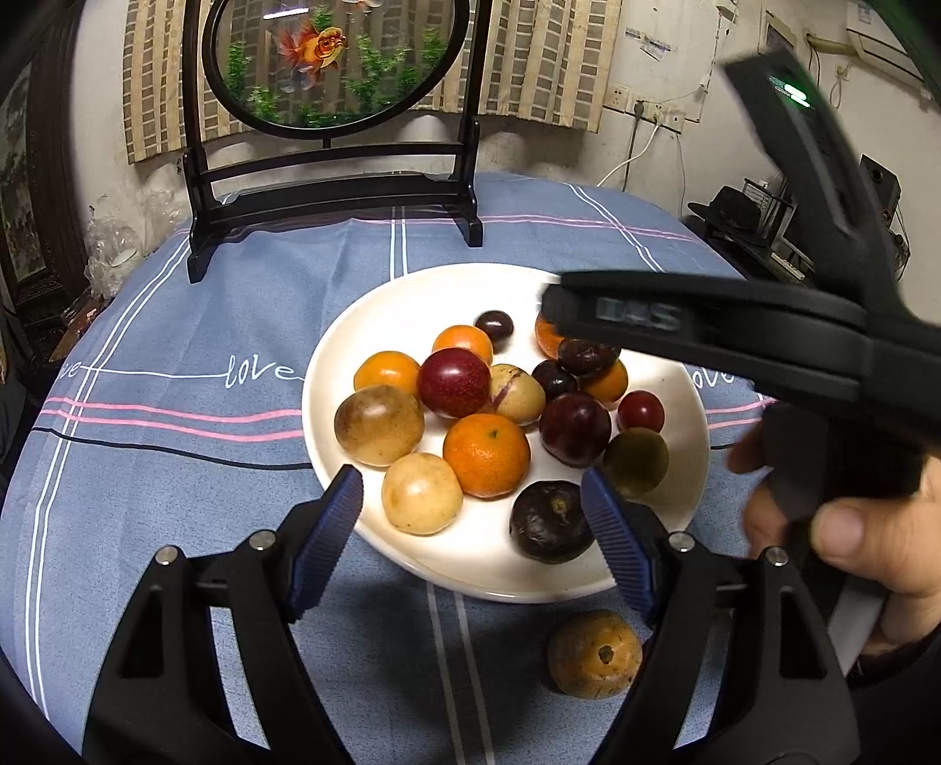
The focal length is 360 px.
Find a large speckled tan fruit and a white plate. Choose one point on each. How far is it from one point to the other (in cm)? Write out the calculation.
Large speckled tan fruit: at (423, 498), depth: about 14.9 cm
White plate: at (475, 559), depth: about 15.7 cm
Difference in the image plane: about 4.2 cm
Depth difference = 15.7 - 14.9 = 0.8 cm
Total distance = sqrt(difference in the image plane^2 + depth difference^2) = sqrt(4.2^2 + 0.8^2) = 4.3 cm
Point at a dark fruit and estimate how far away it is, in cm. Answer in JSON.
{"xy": [550, 529], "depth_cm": 15.1}
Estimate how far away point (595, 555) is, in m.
0.158
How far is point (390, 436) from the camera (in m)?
0.166
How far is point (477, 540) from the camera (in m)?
0.168
